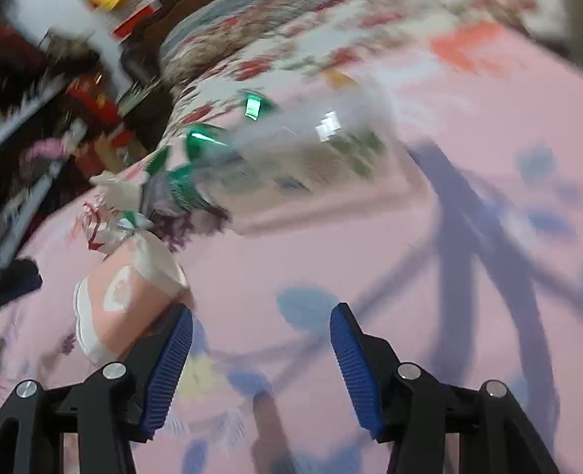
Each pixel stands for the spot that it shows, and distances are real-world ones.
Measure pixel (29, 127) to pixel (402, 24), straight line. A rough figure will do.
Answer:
around 196 centimetres
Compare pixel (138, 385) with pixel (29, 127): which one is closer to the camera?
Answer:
pixel (138, 385)
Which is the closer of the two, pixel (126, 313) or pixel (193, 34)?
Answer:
pixel (126, 313)
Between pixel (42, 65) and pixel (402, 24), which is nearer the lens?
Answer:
pixel (402, 24)
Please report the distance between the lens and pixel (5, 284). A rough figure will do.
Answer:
around 15 centimetres
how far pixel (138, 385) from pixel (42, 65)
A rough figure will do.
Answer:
around 225 centimetres
